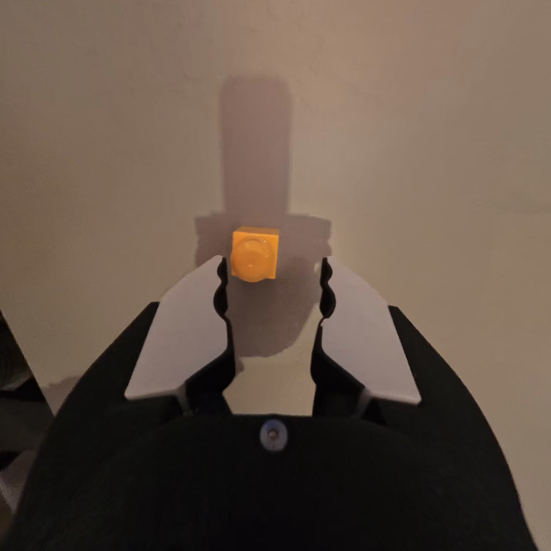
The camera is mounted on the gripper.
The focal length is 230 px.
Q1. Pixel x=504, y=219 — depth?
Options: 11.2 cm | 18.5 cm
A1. 18.5 cm

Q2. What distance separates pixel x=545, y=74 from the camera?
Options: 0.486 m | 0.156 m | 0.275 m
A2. 0.156 m

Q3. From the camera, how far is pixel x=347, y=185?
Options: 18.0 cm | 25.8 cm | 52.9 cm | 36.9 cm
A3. 18.0 cm

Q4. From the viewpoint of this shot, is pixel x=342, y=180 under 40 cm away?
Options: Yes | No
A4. Yes

